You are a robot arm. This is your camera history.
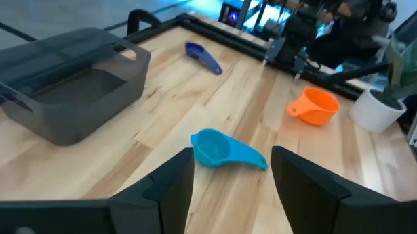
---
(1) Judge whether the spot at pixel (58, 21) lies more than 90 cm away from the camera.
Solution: yep
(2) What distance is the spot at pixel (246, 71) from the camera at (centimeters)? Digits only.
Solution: 63.9
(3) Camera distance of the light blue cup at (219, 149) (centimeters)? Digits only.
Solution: 35.9
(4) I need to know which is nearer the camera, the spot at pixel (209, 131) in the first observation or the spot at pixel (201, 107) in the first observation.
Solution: spot at pixel (209, 131) in the first observation
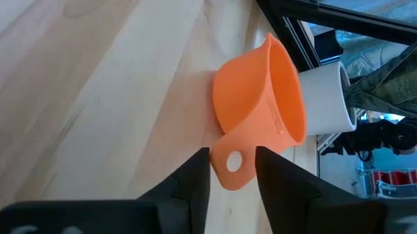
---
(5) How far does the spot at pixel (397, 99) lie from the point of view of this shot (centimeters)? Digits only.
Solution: 26.3
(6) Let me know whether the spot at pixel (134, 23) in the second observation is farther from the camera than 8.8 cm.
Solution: yep
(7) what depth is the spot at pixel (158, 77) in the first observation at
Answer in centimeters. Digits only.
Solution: 50.2
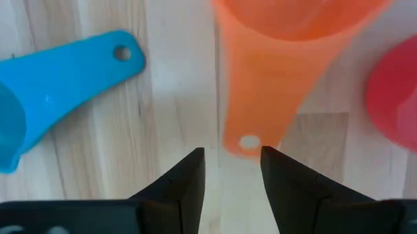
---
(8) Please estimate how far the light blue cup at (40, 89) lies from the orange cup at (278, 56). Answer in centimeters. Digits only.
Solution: 14.8
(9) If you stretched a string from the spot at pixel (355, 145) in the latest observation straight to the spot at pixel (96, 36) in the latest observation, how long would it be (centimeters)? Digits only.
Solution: 18.7
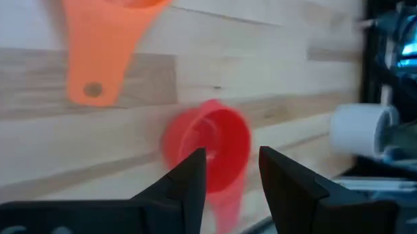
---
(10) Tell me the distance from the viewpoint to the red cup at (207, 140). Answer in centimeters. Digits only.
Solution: 21.8
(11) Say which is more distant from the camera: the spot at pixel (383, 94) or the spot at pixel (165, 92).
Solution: spot at pixel (383, 94)
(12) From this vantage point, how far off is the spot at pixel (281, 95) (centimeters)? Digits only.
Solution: 30.7
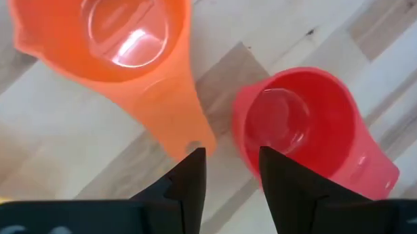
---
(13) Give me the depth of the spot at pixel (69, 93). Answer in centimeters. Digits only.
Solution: 16.2
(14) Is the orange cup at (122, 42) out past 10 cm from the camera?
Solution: yep
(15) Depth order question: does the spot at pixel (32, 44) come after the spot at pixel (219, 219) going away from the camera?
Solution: nope
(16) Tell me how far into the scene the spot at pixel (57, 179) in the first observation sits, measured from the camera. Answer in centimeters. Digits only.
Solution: 26.6
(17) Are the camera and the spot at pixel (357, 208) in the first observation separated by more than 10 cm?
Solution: nope
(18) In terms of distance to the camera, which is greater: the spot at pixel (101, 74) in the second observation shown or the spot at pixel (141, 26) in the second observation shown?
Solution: spot at pixel (141, 26) in the second observation shown
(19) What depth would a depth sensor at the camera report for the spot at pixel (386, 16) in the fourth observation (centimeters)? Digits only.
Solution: 44.3
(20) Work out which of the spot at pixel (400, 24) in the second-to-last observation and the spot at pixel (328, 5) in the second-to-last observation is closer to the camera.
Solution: spot at pixel (328, 5) in the second-to-last observation
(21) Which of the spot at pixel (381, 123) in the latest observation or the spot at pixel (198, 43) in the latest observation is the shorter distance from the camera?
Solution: spot at pixel (198, 43) in the latest observation
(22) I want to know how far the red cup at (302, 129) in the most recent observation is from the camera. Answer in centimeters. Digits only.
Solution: 17.5
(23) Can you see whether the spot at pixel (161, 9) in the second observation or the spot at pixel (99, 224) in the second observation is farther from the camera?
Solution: spot at pixel (161, 9) in the second observation
